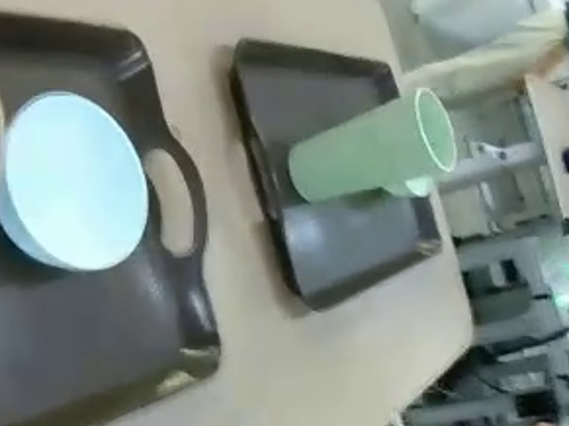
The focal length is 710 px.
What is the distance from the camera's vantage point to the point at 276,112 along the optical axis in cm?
75.3

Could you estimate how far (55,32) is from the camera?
1.625ft

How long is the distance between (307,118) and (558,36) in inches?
78.30

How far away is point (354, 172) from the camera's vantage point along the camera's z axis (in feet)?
2.30

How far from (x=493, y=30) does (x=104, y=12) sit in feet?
12.38

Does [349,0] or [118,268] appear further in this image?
[349,0]

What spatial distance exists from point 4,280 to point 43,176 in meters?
0.07

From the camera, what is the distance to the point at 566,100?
2546mm

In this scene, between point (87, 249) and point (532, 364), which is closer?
point (87, 249)

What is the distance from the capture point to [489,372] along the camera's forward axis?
269.6 cm

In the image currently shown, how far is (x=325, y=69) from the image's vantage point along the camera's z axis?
2.840 feet

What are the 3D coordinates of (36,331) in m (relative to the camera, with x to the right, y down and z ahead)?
(-0.163, 0.076, 0.441)

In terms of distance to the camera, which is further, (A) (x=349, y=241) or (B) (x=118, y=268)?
(A) (x=349, y=241)

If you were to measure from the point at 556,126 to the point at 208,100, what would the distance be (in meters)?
1.90

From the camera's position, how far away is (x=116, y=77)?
56.3 centimetres

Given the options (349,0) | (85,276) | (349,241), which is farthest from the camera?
(349,0)

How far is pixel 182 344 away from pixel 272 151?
0.832 ft

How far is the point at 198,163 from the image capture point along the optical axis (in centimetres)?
62.9

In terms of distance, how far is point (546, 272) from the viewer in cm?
222.2

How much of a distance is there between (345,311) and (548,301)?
1648mm

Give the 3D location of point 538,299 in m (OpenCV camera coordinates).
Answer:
(0.836, 0.286, 2.219)

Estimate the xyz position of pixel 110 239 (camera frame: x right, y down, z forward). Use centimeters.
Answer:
(-11.1, 1.6, 44.2)

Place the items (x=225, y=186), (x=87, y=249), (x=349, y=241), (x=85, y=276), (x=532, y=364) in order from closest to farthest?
(x=87, y=249) < (x=85, y=276) < (x=225, y=186) < (x=349, y=241) < (x=532, y=364)
